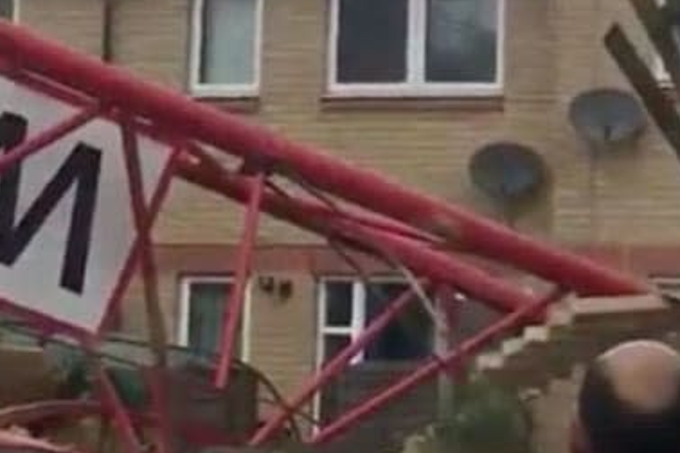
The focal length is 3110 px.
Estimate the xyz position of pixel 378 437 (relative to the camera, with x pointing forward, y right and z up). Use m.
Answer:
(16.72, 0.21, -1.14)

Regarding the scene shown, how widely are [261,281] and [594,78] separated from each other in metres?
3.55

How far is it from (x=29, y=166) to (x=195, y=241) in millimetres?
13884

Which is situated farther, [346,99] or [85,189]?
[346,99]

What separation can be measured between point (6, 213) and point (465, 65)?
13.9 metres

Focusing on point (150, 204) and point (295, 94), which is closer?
point (150, 204)

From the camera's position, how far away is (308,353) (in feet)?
92.9

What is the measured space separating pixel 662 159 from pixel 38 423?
1231 centimetres

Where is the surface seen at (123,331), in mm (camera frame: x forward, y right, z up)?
(23626, -1647, -799)

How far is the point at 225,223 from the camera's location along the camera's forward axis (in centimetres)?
2881

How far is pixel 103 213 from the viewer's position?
15.1m

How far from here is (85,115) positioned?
14.7 m

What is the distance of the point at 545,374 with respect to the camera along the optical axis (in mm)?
15078

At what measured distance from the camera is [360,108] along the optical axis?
28615mm

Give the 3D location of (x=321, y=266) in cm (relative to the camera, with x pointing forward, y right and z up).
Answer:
(2798, -17, -36)

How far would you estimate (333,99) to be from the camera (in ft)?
94.1

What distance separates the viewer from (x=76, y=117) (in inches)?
581

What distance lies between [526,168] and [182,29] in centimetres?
366

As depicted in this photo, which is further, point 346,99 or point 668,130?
point 346,99

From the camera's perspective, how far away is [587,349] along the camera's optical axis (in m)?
15.1

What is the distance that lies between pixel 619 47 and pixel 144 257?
2.48 metres
